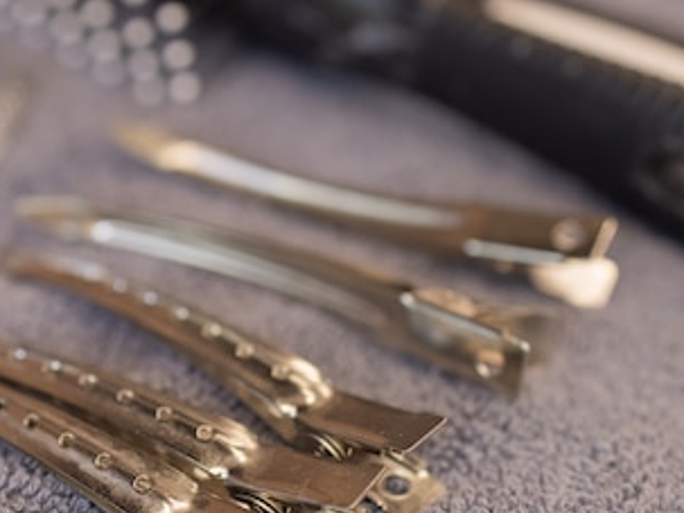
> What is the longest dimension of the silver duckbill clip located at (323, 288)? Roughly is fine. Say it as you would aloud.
nine centimetres
